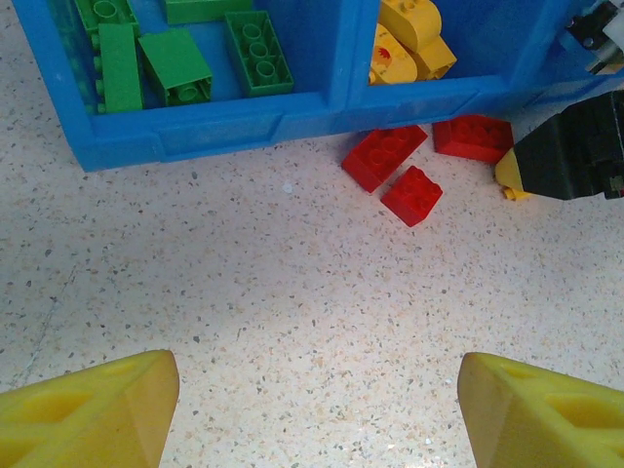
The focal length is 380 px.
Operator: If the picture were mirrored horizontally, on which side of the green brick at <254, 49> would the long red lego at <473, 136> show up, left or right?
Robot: Left
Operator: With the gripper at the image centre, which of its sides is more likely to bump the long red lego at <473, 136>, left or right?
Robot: Right
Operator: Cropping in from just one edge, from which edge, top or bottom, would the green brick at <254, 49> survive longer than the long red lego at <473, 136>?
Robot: Bottom
